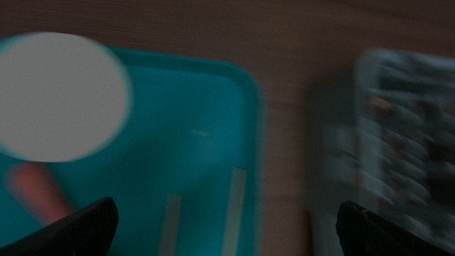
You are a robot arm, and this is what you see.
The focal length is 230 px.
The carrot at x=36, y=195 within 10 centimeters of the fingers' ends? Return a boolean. false
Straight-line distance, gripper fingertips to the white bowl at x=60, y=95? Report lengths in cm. 20.4 centimeters
